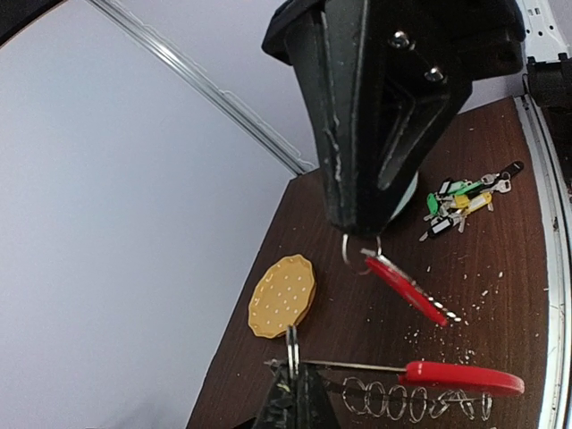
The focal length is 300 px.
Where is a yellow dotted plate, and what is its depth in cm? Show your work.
Position in the image: (282, 295)
Edge pixels: (265, 337), (300, 255)
Apparent span = √((300 - 265)² + (337 - 255)²) = 89 px
Actual span ≈ 19.3 cm
Depth = focal length × actual span / apparent span = 300 × 19.3 / 89 = 65.1 cm
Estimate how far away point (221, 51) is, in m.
0.698
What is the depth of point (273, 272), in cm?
70.5
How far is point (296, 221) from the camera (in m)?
0.798
